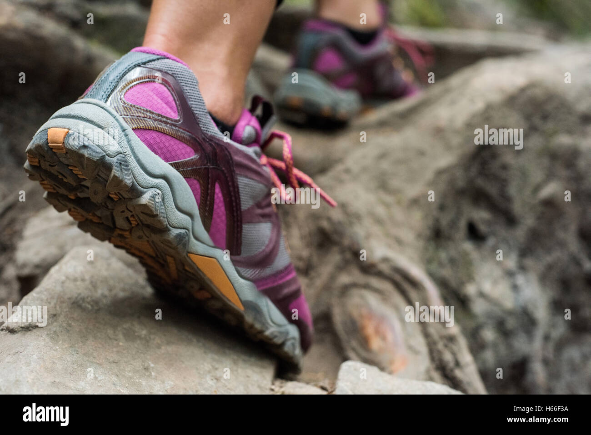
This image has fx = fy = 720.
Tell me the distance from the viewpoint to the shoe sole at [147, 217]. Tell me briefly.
Depth: 17.9 in.
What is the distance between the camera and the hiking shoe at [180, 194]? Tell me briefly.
18.4 in from the camera.
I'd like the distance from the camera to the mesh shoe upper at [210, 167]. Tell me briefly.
About 19.6 in.
